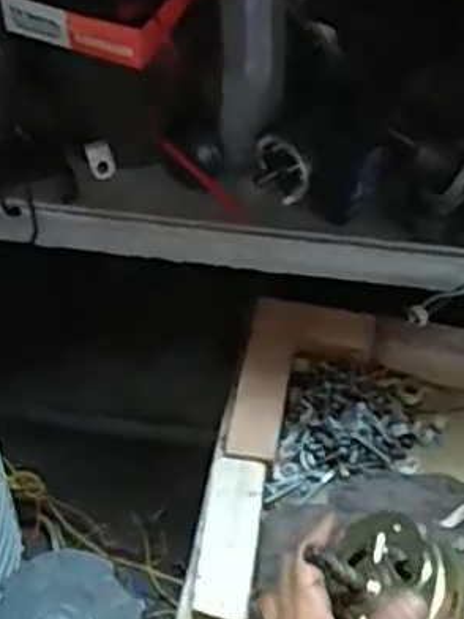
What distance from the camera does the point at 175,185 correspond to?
0.826 meters

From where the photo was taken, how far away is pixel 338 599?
0.599 meters

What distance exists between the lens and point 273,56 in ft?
2.462

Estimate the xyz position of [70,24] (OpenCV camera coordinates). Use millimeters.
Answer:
(-124, -219, 676)

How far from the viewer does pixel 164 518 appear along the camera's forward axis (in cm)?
106.6

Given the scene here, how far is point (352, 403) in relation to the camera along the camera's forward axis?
729 millimetres

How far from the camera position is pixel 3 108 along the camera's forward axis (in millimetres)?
769

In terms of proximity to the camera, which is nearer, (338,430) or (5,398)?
(338,430)

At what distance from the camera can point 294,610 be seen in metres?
0.545

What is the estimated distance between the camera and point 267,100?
784 mm

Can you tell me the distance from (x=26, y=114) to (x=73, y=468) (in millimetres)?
478

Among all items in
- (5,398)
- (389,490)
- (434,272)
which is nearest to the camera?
(389,490)

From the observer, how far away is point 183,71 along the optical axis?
0.770 metres

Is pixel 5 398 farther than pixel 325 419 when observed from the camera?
Yes

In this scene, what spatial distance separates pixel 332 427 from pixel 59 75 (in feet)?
1.221

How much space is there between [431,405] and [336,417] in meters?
0.103

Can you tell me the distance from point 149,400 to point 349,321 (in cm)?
36.9

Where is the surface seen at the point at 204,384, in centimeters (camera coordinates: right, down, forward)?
(-3.3, 8.7, 105.1)

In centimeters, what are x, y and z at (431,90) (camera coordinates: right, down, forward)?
(17.9, -19.6, 80.0)

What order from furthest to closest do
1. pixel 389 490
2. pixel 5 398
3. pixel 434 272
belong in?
pixel 5 398 > pixel 434 272 > pixel 389 490

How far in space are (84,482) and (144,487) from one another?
7.5 centimetres

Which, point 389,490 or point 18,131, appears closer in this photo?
point 389,490

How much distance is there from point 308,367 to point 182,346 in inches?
12.10
